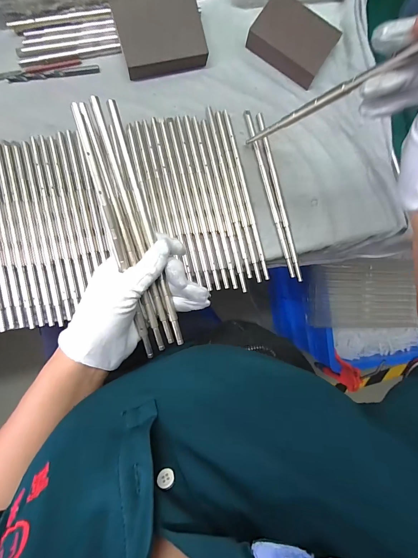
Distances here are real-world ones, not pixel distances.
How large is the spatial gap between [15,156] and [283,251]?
1.083 feet

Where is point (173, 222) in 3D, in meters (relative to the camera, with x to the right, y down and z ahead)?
(-0.042, -0.066, 0.331)

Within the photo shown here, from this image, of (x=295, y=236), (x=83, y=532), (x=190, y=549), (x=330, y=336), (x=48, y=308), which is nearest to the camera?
(x=190, y=549)

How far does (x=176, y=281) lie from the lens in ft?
0.756

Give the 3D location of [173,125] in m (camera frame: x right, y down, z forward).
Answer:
(-0.043, -0.186, 0.340)

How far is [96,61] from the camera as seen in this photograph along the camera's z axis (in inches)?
13.36

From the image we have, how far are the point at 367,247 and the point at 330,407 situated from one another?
291mm

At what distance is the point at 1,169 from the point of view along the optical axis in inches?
12.53

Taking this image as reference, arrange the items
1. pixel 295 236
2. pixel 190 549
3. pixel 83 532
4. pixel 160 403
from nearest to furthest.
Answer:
pixel 190 549
pixel 83 532
pixel 160 403
pixel 295 236

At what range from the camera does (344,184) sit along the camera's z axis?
0.355m

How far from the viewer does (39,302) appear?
311mm

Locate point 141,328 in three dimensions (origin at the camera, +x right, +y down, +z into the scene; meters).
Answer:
(-0.062, 0.046, 0.257)

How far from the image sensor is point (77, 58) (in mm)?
338

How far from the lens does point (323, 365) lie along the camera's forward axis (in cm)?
74.3

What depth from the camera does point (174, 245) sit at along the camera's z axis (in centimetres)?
24.3

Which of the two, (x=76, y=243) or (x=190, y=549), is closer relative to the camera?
(x=190, y=549)

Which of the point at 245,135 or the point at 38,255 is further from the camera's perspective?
the point at 245,135

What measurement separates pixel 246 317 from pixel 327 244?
74.6cm

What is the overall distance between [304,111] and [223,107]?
0.129m

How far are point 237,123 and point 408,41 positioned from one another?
0.206 meters

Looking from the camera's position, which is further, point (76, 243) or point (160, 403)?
point (76, 243)

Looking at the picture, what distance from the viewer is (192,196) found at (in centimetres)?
33.5

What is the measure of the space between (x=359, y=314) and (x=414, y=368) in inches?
17.64
